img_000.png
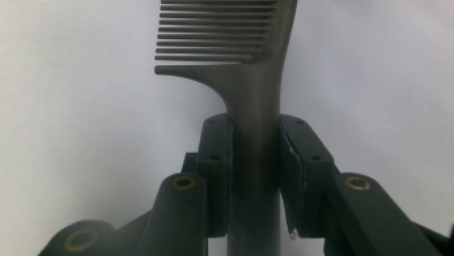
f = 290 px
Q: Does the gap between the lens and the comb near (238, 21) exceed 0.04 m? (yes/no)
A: Yes
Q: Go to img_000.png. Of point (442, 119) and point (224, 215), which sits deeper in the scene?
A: Farther: point (442, 119)
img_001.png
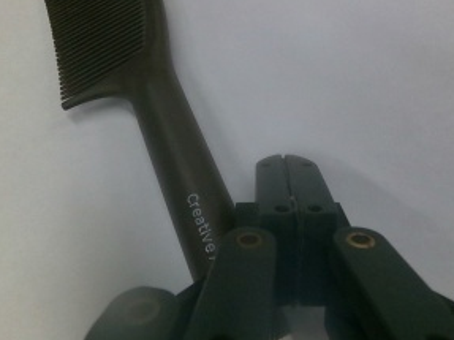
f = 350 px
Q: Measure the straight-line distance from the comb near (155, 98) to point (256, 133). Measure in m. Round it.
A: Around 0.04 m.
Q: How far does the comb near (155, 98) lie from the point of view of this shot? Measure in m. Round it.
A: It's about 0.12 m away.
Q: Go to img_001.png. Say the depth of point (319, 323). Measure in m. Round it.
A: Point (319, 323) sits about 0.08 m away.
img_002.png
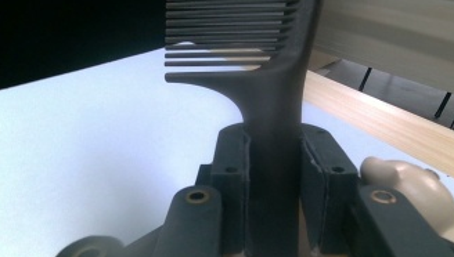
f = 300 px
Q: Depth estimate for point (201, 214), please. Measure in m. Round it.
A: Somewhere near 0.06 m.
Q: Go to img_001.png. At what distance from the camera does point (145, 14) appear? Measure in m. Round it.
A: Looks like 0.13 m.
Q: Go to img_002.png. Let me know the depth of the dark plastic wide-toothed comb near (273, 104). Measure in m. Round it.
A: The dark plastic wide-toothed comb near (273, 104) sits about 0.09 m away.
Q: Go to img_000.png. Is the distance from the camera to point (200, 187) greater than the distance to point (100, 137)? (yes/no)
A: No
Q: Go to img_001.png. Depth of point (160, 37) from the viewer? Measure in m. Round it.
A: About 0.13 m from the camera.
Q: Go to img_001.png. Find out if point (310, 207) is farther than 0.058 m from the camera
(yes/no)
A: Yes
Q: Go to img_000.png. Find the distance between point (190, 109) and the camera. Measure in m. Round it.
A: 0.16 m or so.
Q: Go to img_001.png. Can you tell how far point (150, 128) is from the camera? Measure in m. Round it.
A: Looks like 0.11 m.
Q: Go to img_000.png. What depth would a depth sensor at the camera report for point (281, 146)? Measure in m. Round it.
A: Roughly 0.09 m from the viewpoint.
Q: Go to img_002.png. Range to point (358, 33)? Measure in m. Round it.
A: Estimated at 1.41 m.
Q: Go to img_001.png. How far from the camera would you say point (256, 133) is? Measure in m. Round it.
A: About 0.12 m from the camera.
